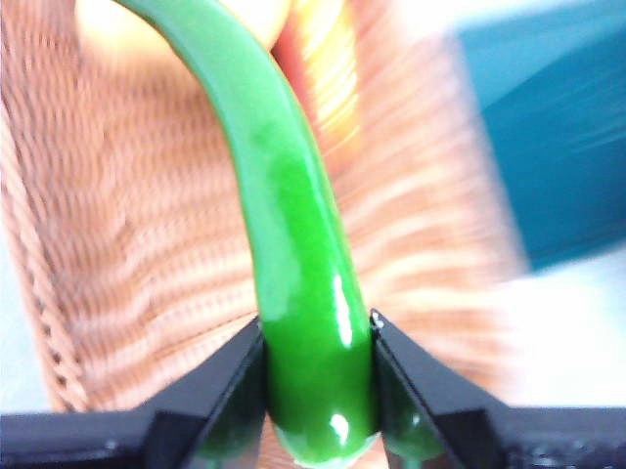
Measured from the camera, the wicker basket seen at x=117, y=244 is 9.5 inches away.
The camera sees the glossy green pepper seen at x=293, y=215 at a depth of 4.1 inches.
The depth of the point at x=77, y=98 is 9.7 inches.
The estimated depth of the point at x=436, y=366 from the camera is 3.8 inches.
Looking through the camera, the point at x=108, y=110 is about 9.9 inches away.
